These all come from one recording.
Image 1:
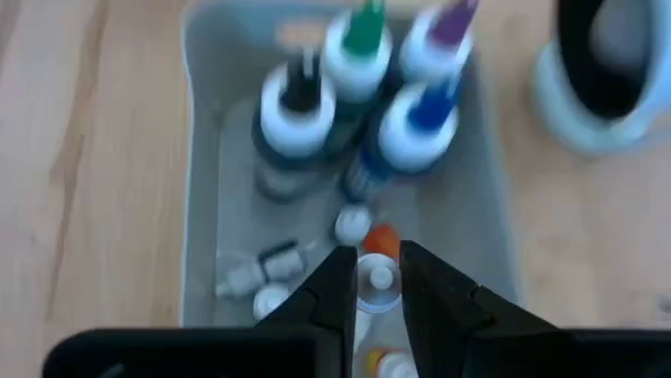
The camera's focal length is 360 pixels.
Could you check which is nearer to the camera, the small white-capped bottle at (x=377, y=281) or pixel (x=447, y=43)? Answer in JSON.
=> {"estimate": "small white-capped bottle at (x=377, y=281)"}
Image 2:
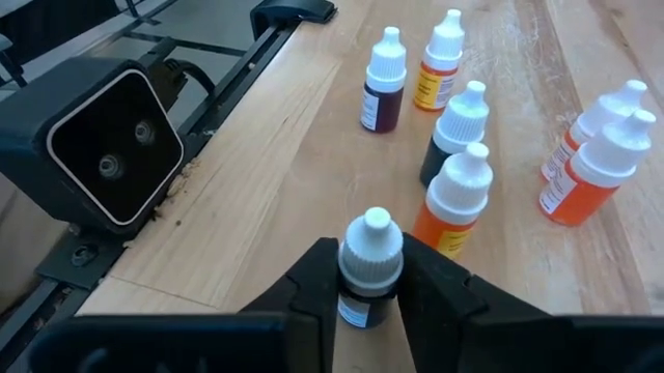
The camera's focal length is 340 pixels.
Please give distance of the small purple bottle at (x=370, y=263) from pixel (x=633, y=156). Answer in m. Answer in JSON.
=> {"estimate_m": 0.096}
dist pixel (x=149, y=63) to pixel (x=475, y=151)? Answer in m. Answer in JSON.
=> {"estimate_m": 0.129}
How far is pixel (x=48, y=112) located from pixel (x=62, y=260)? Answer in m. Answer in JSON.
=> {"estimate_m": 0.057}
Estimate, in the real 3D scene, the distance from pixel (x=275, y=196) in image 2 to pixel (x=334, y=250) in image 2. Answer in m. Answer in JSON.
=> {"estimate_m": 0.058}
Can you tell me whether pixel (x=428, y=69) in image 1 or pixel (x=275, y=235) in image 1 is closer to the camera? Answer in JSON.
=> {"estimate": "pixel (x=428, y=69) in image 1"}
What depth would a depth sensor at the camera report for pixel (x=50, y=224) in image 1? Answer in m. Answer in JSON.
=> {"estimate_m": 0.195}
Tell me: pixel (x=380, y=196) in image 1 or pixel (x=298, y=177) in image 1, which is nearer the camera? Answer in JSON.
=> {"estimate": "pixel (x=298, y=177) in image 1"}
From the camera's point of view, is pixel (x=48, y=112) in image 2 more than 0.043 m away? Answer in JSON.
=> {"estimate": true}
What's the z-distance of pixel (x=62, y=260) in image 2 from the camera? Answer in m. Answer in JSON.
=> {"estimate_m": 0.119}
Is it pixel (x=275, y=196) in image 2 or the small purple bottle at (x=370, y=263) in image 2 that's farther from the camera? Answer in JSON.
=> {"estimate": "pixel (x=275, y=196) in image 2"}
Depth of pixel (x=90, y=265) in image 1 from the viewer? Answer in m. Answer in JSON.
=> {"estimate_m": 0.193}
